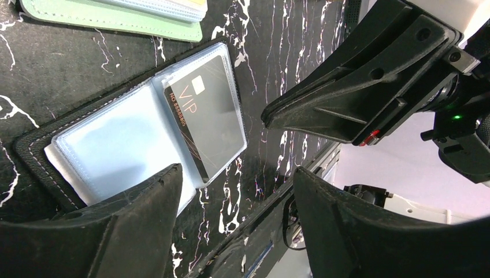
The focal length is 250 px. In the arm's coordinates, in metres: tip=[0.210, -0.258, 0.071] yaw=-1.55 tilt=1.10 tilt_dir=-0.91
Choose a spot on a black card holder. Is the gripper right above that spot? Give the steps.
Black card holder: at (31, 143)
Spot straight below the gripper: (178, 155)
Error right in the picture ≈ -0.076 m
Error up in the picture ≈ 0.029 m
Picture right, in the arm's axes = (cos(yaw), sin(yaw)) = (cos(-1.55), sin(-1.55)) = (0.021, -1.000)
Picture up, in the arm's axes = (-sin(yaw), cos(yaw)) = (1.000, 0.021)
Move = error right * picture right + error up * picture up = -0.076 * (0.021, -1.000) + 0.029 * (1.000, 0.021) = (0.027, 0.077) m
Goal = tip + move = (0.210, -0.258) + (0.027, 0.077) = (0.237, -0.181) m
Distance to move = sqrt(0.027^2 + 0.077^2) = 0.082 m
Lined up (within 0.02 m)? 0.082 >= 0.02, so no
